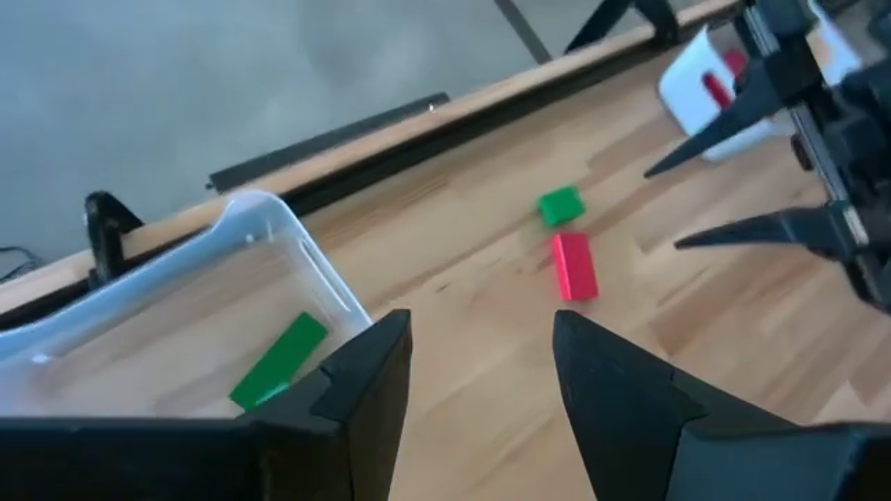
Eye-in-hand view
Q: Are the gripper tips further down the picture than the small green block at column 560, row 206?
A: Yes.
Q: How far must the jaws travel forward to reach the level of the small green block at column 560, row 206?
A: Roughly 12.3 in ahead of the tips.
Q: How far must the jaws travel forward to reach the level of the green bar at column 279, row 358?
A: Roughly 7.2 in ahead of the tips.
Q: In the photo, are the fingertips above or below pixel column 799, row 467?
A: The fingertips appear above pixel column 799, row 467 in the photo.
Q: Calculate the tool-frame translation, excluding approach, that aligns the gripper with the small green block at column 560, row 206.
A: Move the gripper 3.6 in right and 1.8 in down.
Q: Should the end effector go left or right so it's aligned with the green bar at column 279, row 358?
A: Pretty sure it's left.
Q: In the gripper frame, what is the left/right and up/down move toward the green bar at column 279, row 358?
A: To line the gripper up with the green bar at column 279, row 358 in its own frame, it should move 5.3 in left and 5.0 in down.
